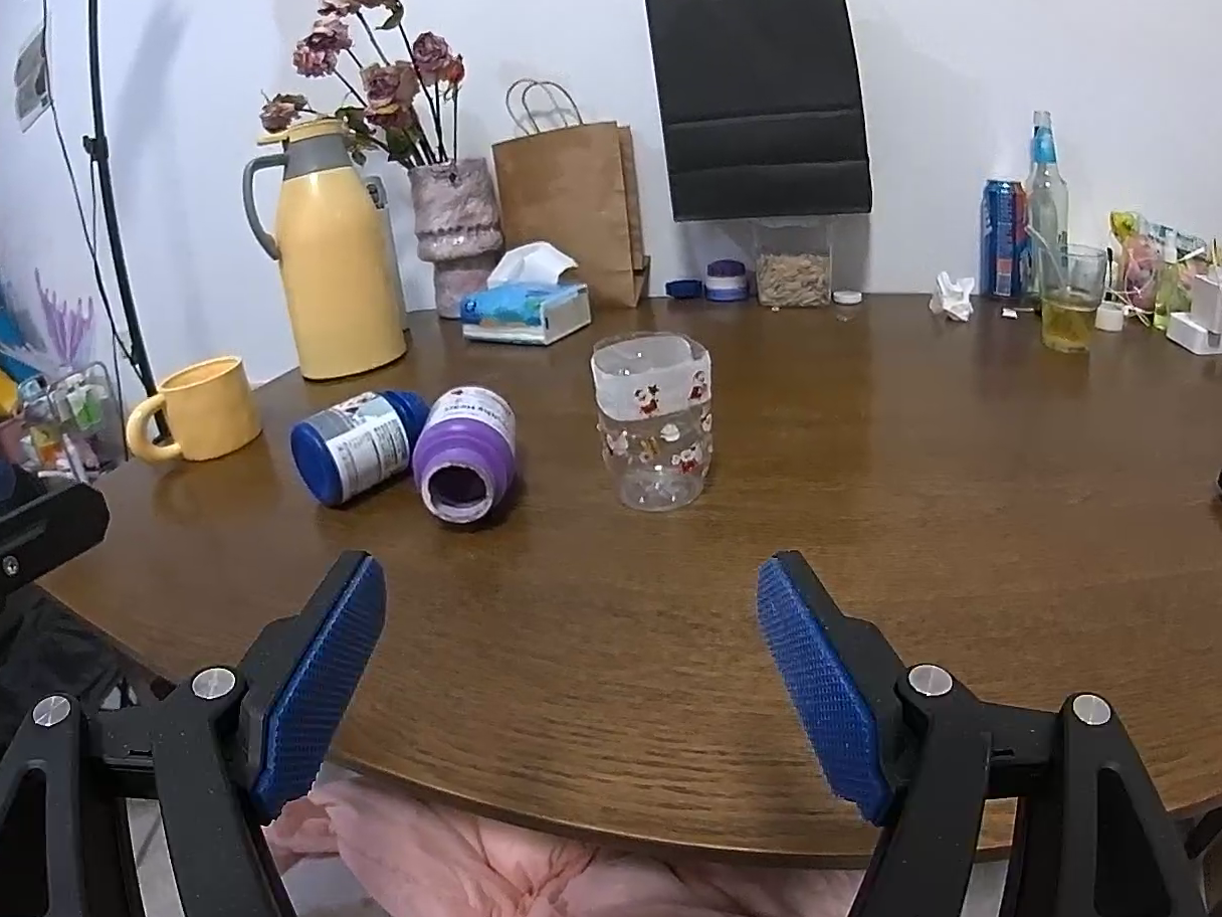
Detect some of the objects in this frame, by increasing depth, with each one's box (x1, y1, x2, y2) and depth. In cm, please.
1. clear plastic cup: [591, 333, 714, 512]; 32.6 cm
2. purple bottle: [412, 386, 516, 524]; 34.3 cm
3. blue bottle: [290, 390, 430, 507]; 38.6 cm
4. clear plastic cup: [1040, 244, 1109, 353]; 50.2 cm
5. yellow mug: [126, 356, 261, 464]; 50.5 cm
6. clear glass bottle: [1024, 111, 1069, 304]; 62.2 cm
7. blue drink can: [979, 179, 1026, 300]; 65.0 cm
8. yellow thermos jug: [243, 118, 406, 380]; 66.0 cm
9. tissue pack: [460, 282, 592, 345]; 72.2 cm
10. brown paper bag: [492, 80, 649, 307]; 84.2 cm
11. flower vase: [409, 159, 503, 319]; 87.1 cm

